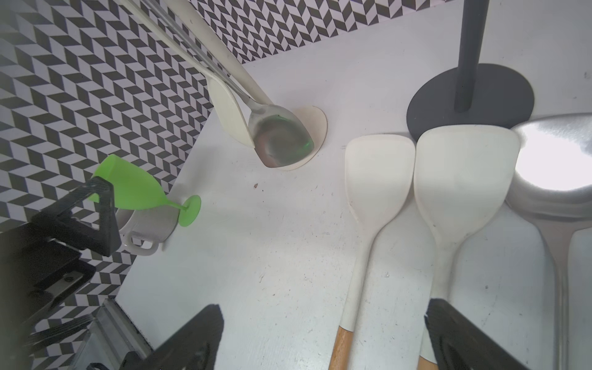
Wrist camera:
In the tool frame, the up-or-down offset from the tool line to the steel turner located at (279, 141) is 0.4 centimeters up.
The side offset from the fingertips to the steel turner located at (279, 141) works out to 4.9 centimeters to the left.
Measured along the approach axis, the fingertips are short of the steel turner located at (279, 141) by 27.3 centimeters.
